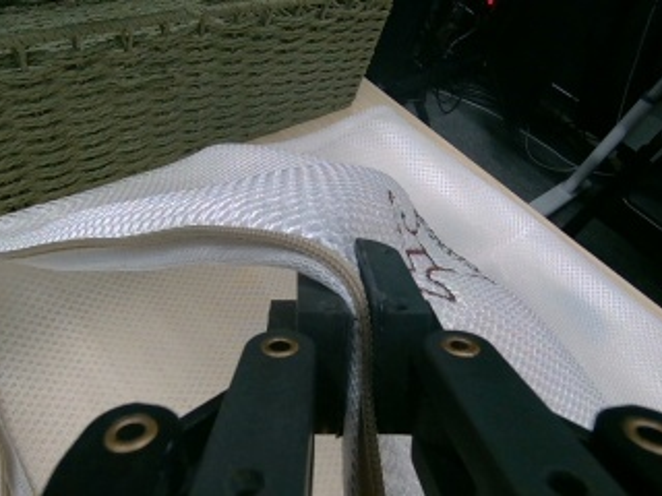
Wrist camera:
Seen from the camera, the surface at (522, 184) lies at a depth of 1.556m.
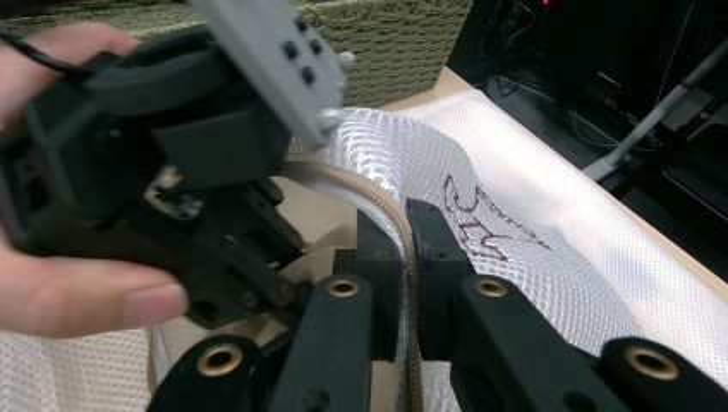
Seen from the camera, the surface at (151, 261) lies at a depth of 0.084m.
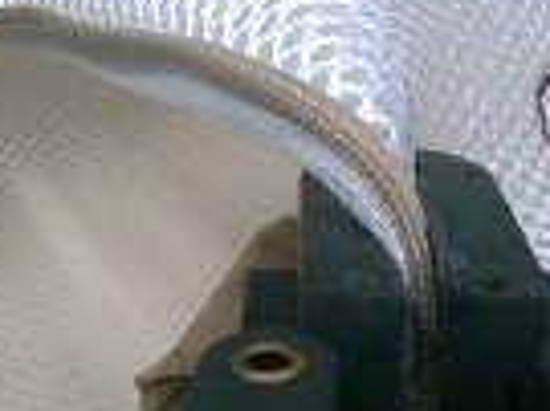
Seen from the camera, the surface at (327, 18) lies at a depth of 0.110m.
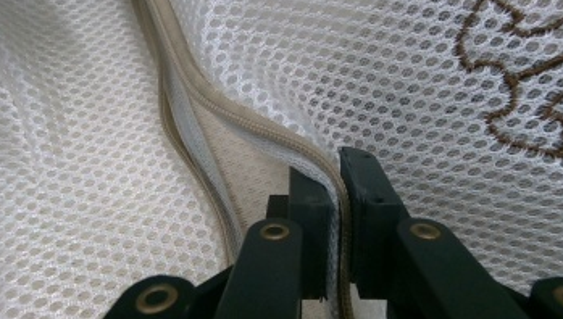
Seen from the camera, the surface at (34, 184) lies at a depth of 0.120m.
